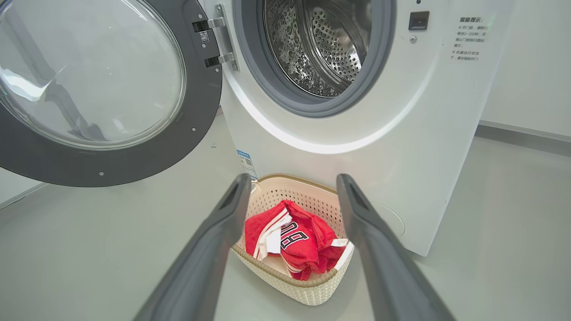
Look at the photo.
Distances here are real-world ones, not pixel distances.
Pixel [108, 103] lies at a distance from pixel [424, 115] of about 53.8 cm.
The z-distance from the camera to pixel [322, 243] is 46.0 cm.
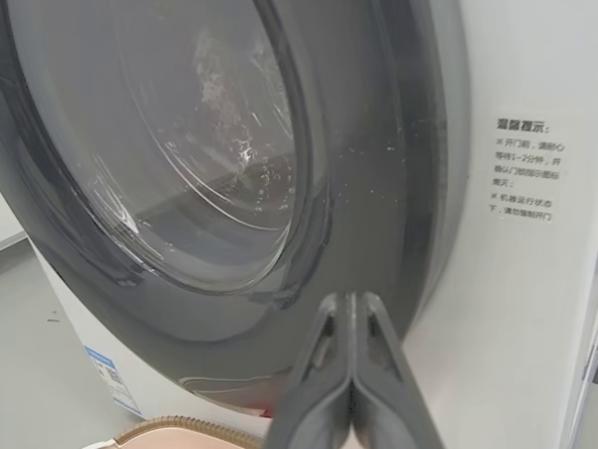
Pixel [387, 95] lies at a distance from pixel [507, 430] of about 22.7 cm.
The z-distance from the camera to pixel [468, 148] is 23.1 cm.
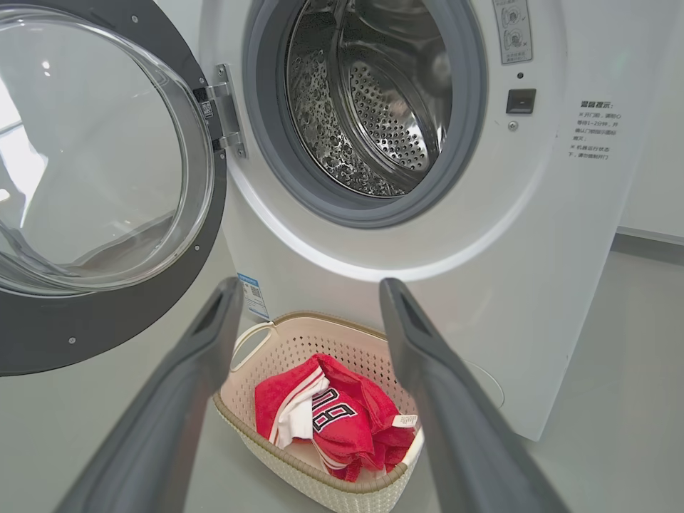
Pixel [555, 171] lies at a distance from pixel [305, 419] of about 42.5 cm.
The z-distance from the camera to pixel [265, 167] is 54.0 cm.
